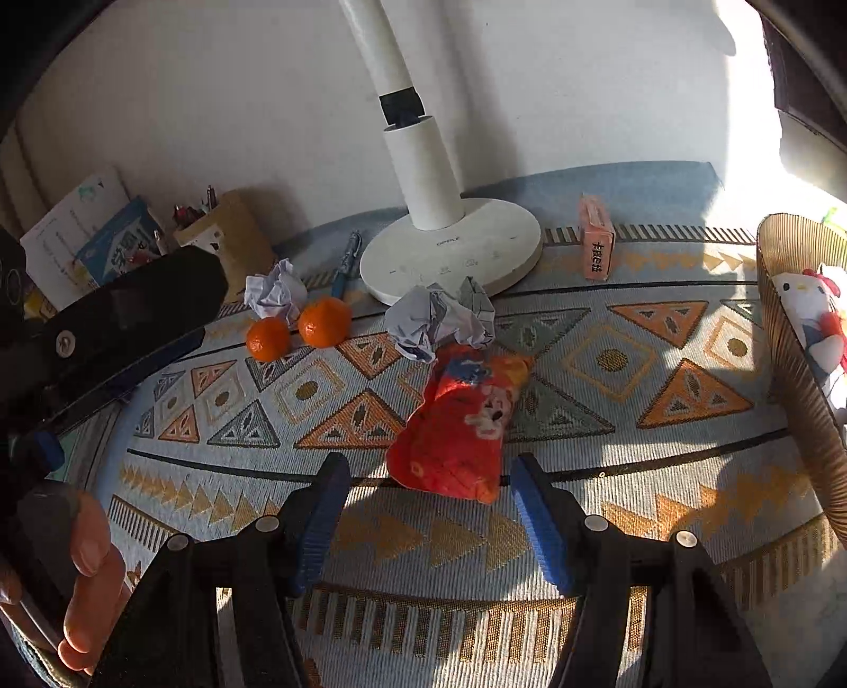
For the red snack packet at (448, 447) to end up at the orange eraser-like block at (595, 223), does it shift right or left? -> right
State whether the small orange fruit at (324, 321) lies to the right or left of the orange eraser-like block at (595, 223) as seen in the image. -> left
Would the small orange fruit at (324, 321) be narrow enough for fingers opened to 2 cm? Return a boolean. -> false
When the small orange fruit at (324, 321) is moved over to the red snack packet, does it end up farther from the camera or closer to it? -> closer
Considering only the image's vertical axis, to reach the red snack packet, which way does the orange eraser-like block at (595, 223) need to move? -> down
